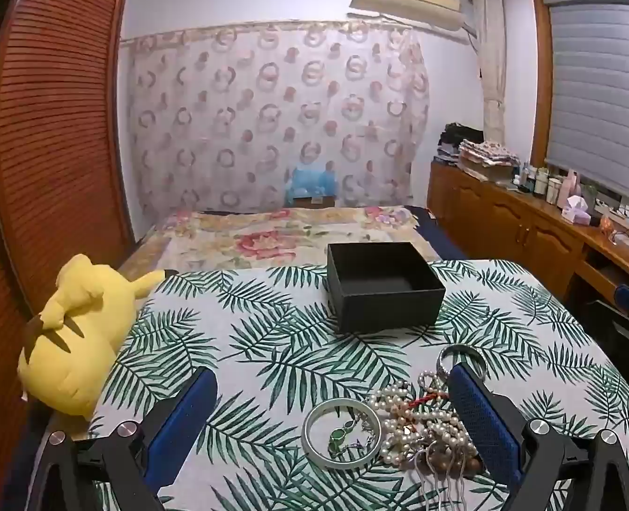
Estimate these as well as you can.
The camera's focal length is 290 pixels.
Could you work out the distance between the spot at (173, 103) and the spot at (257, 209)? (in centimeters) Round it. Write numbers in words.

one hundred ten centimetres

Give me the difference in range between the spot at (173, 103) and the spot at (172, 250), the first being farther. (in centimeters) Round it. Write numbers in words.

sixty-three centimetres

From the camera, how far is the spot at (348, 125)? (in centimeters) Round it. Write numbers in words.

two hundred two centimetres

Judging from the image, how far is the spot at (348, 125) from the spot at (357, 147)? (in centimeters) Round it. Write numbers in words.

nineteen centimetres

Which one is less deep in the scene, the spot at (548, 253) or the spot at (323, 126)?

the spot at (548, 253)

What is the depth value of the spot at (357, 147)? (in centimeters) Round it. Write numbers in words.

two hundred ten centimetres

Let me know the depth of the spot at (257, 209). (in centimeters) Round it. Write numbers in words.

two hundred twenty-two centimetres

